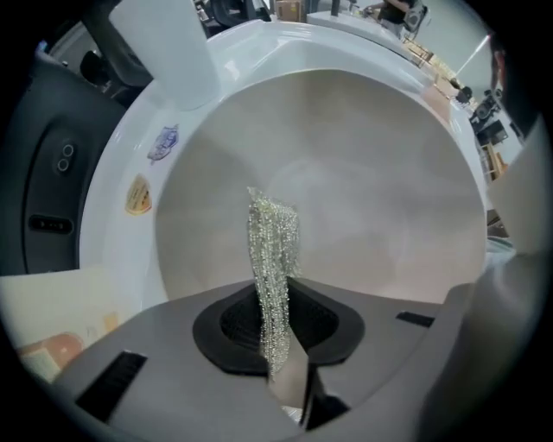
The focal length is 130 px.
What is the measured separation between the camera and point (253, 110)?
10.1cm

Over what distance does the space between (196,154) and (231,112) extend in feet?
0.157

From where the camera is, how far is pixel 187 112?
9.0cm

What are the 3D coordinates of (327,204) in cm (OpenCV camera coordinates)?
(6.1, -1.5, 14.2)

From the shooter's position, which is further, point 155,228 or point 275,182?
point 275,182

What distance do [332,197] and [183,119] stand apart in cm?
17.5

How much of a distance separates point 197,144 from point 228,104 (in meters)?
0.045

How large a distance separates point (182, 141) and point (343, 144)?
0.574 feet

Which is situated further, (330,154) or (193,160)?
(330,154)

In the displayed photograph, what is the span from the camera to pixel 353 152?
5.55 inches

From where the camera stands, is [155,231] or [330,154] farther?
[330,154]

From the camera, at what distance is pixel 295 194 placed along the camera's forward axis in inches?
5.72

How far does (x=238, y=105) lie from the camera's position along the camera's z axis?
92 mm

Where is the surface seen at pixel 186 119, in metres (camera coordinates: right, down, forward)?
(-0.082, -0.091, 0.090)

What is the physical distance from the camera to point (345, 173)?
0.145 m

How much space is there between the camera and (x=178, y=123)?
89 mm

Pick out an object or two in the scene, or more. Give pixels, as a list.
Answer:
- pan (371, 199)
- scrubber (272, 251)

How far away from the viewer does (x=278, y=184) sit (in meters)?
0.145
